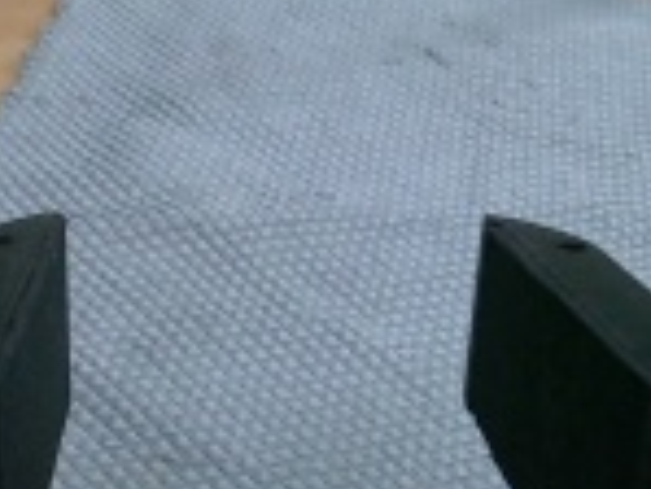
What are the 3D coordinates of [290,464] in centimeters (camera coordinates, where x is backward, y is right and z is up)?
(-16.2, -0.6, -3.7)

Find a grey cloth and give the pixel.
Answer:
(469, 207)

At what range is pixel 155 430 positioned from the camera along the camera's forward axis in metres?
0.160

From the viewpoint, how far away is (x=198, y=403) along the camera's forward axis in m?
0.165

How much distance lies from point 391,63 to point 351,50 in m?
0.011

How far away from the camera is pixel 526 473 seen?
0.308ft

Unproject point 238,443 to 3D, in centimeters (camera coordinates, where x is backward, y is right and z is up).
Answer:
(-16.2, -1.5, -3.4)

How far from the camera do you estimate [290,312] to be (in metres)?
0.184

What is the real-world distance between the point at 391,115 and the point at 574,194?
4.5cm

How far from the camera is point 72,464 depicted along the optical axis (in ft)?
0.500

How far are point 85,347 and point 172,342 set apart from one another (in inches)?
0.63

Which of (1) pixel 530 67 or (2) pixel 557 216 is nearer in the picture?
(2) pixel 557 216

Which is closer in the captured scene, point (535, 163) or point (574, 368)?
point (574, 368)

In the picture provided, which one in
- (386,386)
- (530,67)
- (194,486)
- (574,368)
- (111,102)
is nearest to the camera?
(574,368)

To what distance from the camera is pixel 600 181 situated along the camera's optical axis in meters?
0.227

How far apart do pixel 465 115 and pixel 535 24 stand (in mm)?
49

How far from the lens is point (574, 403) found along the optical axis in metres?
0.085

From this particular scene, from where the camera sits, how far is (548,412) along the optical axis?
90 mm
